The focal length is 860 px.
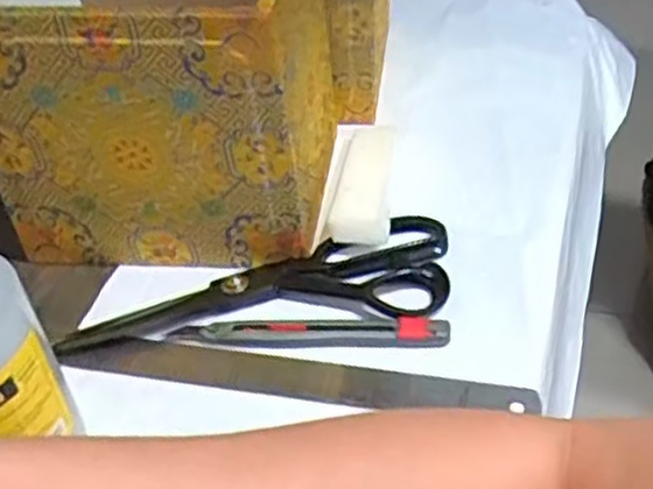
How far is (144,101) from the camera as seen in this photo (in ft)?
1.557

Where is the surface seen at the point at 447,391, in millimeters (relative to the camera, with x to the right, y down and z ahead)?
(67, 81, 479)

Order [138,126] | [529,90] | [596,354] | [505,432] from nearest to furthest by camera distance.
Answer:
[505,432] < [138,126] < [529,90] < [596,354]

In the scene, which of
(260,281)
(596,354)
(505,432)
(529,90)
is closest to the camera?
(505,432)

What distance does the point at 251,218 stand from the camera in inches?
20.68

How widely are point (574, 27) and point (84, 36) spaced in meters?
0.466

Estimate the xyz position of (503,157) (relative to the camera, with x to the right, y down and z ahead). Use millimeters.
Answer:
(130, -64, 621)

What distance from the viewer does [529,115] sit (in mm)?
643

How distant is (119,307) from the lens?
60.9 centimetres

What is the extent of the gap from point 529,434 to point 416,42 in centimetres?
44.7

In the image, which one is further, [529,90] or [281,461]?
[529,90]

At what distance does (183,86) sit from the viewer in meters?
0.465

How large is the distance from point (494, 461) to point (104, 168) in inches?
11.83

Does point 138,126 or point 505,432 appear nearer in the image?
point 505,432

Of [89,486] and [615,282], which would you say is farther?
[615,282]

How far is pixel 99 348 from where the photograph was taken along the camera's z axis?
0.520 meters

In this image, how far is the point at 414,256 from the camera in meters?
0.543

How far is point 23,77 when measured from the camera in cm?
47.3

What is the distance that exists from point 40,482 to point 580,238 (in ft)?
1.422

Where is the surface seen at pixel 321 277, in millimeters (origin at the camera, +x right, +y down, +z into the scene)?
(-3, 20, 533)

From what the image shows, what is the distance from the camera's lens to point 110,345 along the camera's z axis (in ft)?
1.707

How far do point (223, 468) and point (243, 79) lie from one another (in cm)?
22.1

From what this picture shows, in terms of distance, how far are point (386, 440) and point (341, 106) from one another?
372mm
